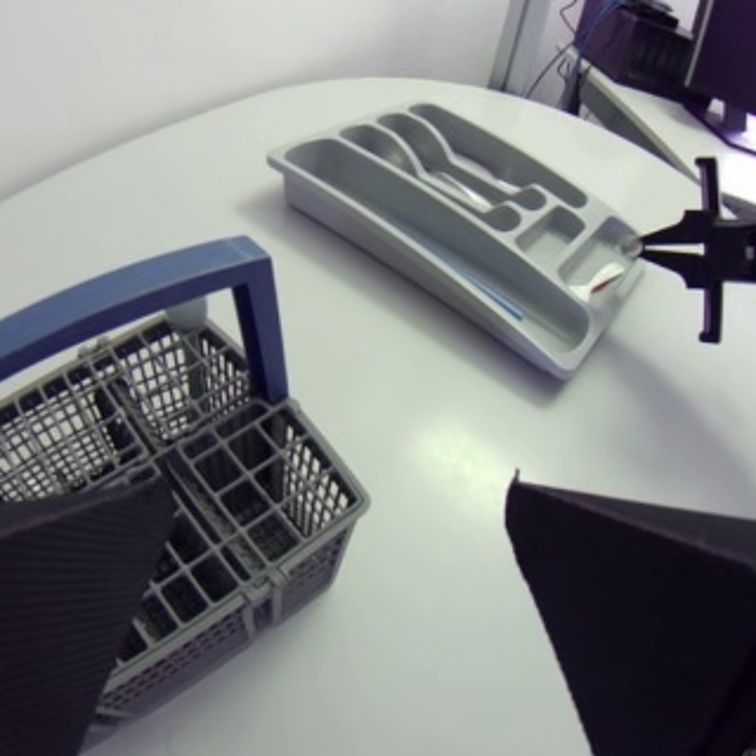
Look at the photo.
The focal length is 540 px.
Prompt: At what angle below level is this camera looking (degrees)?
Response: 51 degrees.

